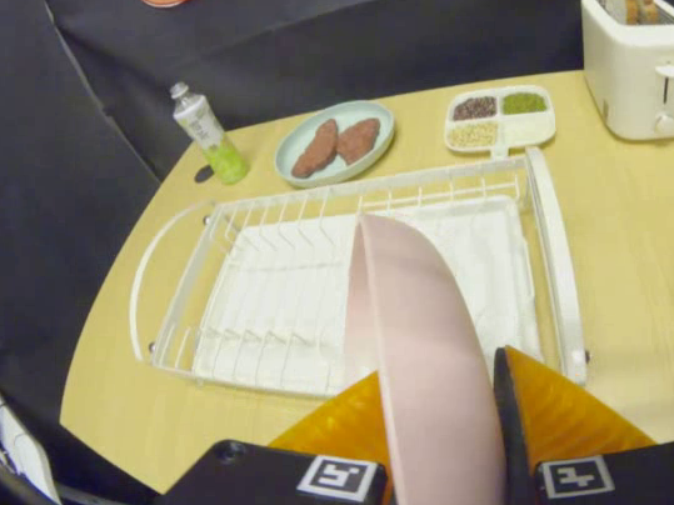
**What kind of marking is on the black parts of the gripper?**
Black and white square tags

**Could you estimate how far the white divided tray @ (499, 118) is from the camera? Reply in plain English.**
The white divided tray @ (499, 118) appears at a camera distance of 20.2 inches.

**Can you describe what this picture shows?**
A gripper with orange fingers holds a pink plate over a white dish rack on a light wood table, with a bottle, a dish of brown food, a divided tray and a white toaster around it.

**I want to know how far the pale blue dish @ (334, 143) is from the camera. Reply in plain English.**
From the lens, the pale blue dish @ (334, 143) is about 24.7 inches away.

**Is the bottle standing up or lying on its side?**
Standing up

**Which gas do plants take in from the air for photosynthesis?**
Carbon dioxide

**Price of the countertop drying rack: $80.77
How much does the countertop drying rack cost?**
$80.77

